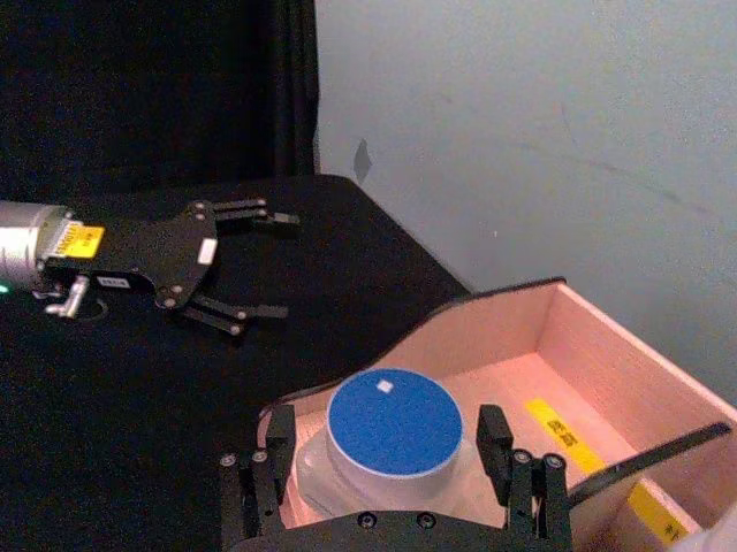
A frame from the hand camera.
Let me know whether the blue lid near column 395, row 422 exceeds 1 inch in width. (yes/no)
Yes.

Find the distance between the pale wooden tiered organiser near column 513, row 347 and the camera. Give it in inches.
11.3 inches.

